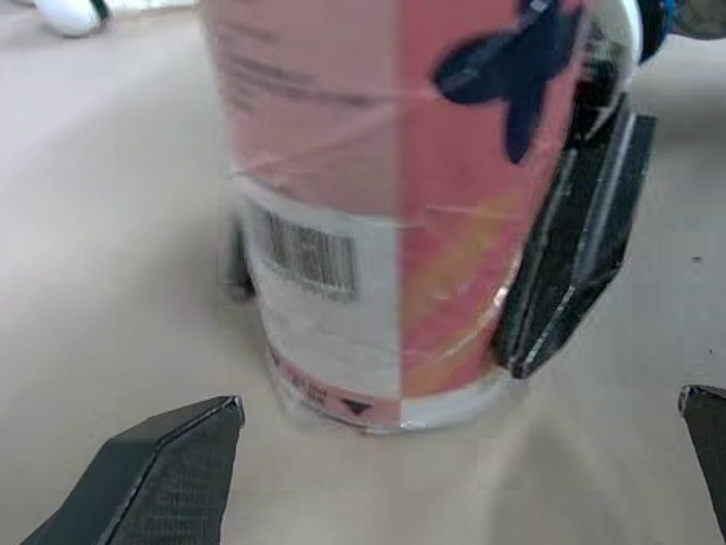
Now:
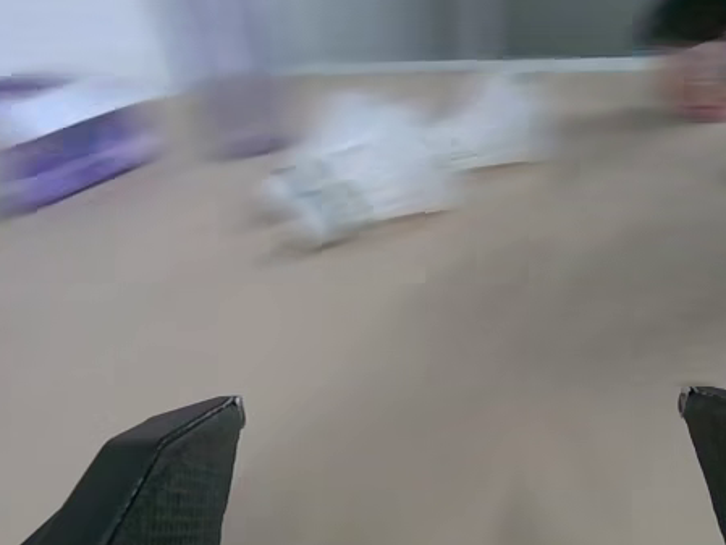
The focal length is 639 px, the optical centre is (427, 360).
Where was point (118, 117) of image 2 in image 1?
out of view
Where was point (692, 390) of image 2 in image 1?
on the gripper
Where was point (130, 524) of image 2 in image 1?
on the gripper
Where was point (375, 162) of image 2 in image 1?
out of view
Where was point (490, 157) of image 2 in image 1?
out of view
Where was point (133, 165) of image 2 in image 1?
out of view
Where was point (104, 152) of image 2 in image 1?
out of view
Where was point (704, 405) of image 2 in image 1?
on the gripper
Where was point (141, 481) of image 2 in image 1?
on the gripper
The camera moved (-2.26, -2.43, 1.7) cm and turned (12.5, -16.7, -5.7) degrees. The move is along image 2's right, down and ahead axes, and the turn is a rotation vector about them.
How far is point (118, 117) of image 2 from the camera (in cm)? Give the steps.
In image 1: out of view, so can't triangulate
Depth by eye ≈ 45.5 cm
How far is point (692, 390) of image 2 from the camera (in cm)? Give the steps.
In image 1: it moves with the camera, so can't triangulate
Depth by eye ≈ 10.1 cm
